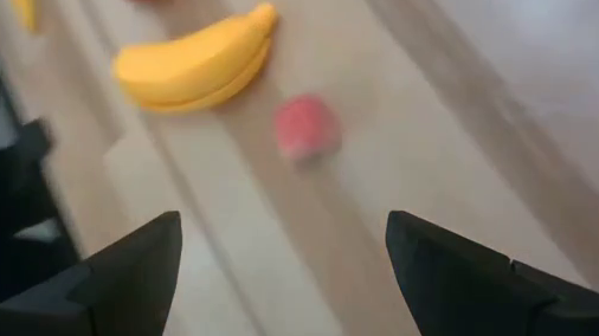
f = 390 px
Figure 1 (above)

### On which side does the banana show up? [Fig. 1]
Left.

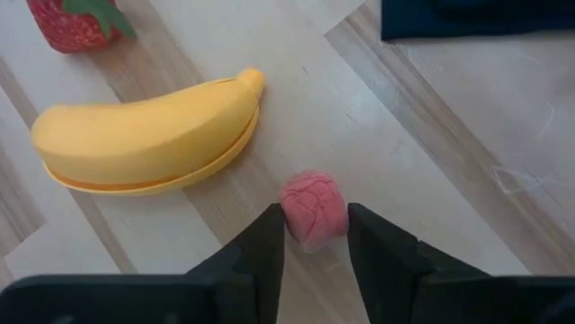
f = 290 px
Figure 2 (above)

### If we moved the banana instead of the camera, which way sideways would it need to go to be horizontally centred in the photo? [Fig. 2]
Right.

